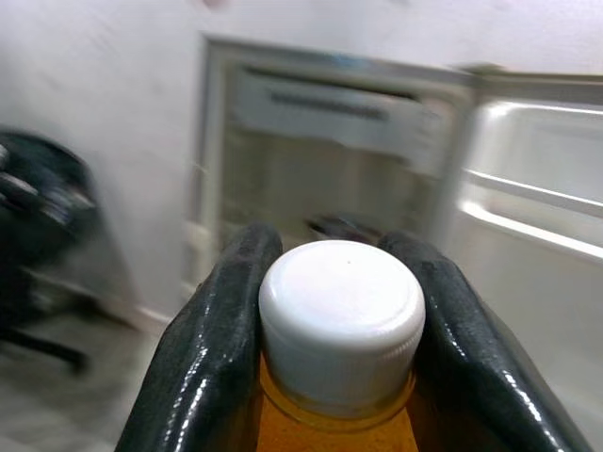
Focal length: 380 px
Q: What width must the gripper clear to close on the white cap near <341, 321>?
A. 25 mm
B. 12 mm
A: A.
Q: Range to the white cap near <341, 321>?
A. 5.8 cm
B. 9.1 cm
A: A.
